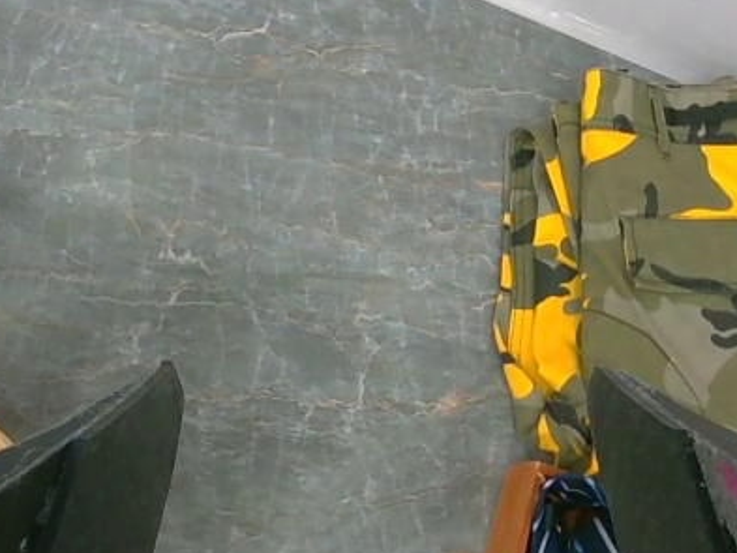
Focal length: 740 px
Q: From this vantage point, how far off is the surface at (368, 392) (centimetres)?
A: about 49.0 cm
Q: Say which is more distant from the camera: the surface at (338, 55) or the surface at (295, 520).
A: the surface at (338, 55)
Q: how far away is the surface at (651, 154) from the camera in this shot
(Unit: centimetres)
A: about 53.8 cm
